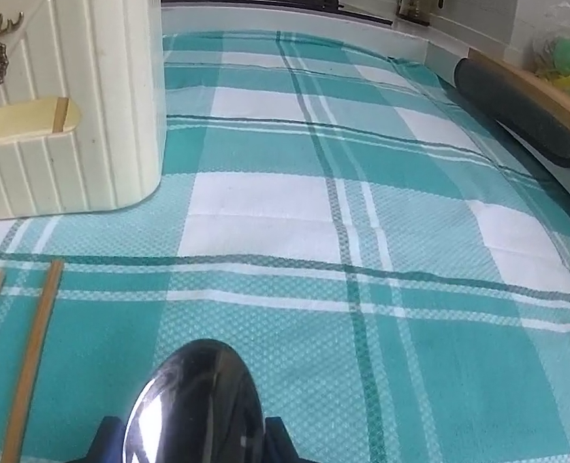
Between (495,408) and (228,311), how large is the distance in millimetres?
119

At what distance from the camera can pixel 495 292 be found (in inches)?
7.61

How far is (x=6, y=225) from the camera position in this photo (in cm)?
17.9

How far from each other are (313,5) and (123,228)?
0.700 meters

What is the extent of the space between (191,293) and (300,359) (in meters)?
0.052

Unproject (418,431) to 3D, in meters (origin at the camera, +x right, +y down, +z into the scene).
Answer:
(0.051, 0.067, 0.125)

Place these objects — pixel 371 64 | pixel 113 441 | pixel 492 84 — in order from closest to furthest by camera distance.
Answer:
pixel 113 441, pixel 492 84, pixel 371 64

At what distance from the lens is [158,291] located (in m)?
0.157

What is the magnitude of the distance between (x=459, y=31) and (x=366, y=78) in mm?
575

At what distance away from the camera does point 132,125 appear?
179 millimetres

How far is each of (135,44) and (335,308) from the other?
0.473 feet

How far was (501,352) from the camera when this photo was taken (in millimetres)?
161

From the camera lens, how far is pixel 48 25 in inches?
5.18

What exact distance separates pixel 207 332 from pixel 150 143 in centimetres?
10.6

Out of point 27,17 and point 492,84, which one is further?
point 492,84

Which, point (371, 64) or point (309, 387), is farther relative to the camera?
point (371, 64)

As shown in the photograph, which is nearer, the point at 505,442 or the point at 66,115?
the point at 505,442

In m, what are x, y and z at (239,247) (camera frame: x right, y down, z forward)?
(-0.021, 0.008, 0.186)

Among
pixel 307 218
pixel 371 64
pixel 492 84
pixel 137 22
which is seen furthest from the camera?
pixel 371 64

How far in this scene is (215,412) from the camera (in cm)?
9.6

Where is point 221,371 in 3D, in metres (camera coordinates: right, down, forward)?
(-0.017, 0.038, 0.104)

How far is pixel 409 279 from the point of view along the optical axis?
18.8 cm

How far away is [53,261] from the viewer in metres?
0.161
